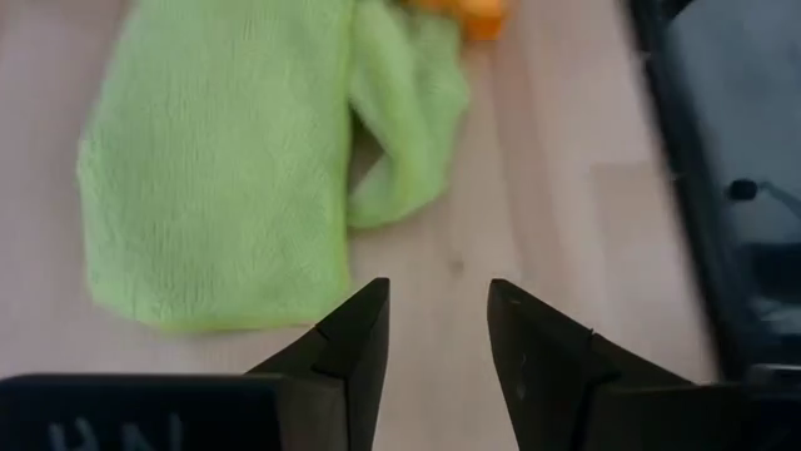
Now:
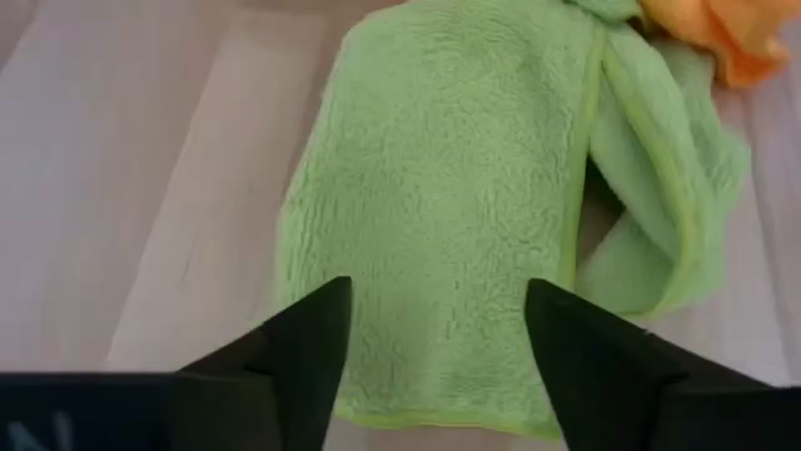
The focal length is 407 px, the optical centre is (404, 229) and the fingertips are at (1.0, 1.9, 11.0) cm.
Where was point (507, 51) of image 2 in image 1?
[276, 18]
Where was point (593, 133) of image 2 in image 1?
[351, 81]
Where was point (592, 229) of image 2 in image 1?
[363, 160]
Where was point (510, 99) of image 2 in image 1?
[281, 58]
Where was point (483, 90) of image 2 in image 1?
[259, 52]
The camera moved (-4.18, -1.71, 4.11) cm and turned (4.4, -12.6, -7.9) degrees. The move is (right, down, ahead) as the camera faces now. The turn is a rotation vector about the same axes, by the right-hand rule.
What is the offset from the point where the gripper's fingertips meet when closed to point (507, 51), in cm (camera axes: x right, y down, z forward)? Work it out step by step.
In image 1: (276, 18)
Lens distortion: small
Corrected for the turn = (276, 18) rotated by (-4.4, 12.6, 7.9) degrees = (398, 54)
Shift in x = 398 - 507 = -109 px
Pixels from centre = 398 - 404 = -6 px
Depth = (focal length * move right - pixels from centre * move ahead) / shift = (407 * (-4.18) - (-6) * 4.11) / (-109) = (-1701.26 - (-24.66)) / (-109) = -1676.6 / (-109) = 15.4 cm
Right of the camera = (x - centre x) * depth / focal length = (507 - 404) * 15.4 / 407 = 3.9 cm
Down from the camera = (y - centre y) * depth / focal length = (51 - 229) * 15.4 / 407 = -6.7 cm
From the fingertips = (right, down, depth) - fingertips = (3.9, -6.7, 15.4) - (1.0, 1.9, 11.0) = (2.9, -8.6, 4.4) cm
Between the fingers? no
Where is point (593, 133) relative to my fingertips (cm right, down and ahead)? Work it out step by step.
In image 1: (351, 81)
Lens distortion: small
Corrected for the turn = (351, 81) rotated by (-4.4, 12.6, 7.9) degrees = (459, 116)
Shift in x = 459 - 593 = -134 px
Pixels from centre = 459 - 404 = 55 px
Depth = (focal length * move right - pixels from centre * move ahead) / shift = (407 * (-4.18) - 55 * 4.11) / (-134) = (-1701.26 - 226.05) / (-134) = -1927.31 / (-134) = 14.4 cm
Right of the camera = (x - centre x) * depth / focal length = (593 - 404) * 14.4 / 407 = 6.7 cm
Down from the camera = (y - centre y) * depth / focal length = (133 - 229) * 14.4 / 407 = -3.4 cm
From the fingertips = (right, down, depth) - fingertips = (6.7, -3.4, 14.4) - (1.0, 1.9, 11.0) = (5.7, -5.3, 3.4) cm
Between the fingers? no
